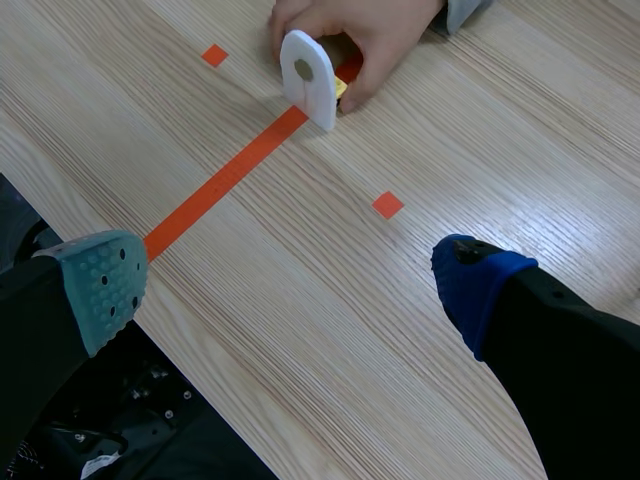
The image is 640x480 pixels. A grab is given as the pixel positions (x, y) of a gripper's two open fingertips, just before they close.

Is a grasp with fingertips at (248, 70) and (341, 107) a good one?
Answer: No

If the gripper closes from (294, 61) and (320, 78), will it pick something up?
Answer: No

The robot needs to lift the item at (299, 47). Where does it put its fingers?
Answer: [[272, 45], [343, 96]]

